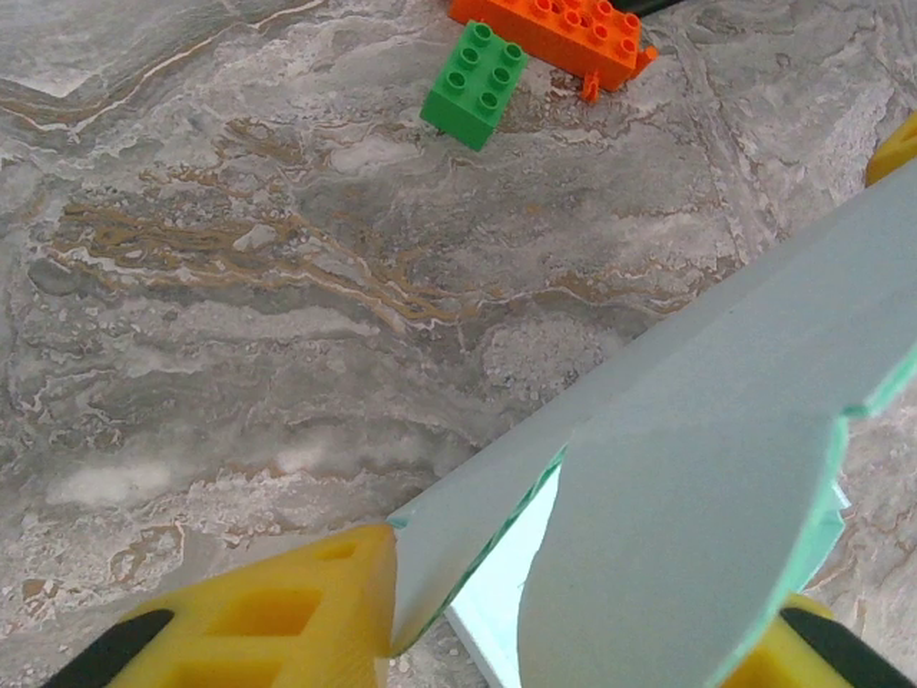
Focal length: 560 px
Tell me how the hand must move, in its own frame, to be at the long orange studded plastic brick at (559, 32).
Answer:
4.2 centimeters right; 9.2 centimeters up; 24.2 centimeters forward.
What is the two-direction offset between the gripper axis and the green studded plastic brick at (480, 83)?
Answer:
0.3 centimeters right; 6.9 centimeters up.
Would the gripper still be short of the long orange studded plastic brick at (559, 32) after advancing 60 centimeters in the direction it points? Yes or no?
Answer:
No.
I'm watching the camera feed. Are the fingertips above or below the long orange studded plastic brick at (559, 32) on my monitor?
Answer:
Below.
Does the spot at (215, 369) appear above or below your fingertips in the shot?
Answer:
Above.
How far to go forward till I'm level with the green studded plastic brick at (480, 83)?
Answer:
Approx. 20.2 centimeters.
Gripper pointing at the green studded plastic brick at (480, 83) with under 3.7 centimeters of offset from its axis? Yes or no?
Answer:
No.
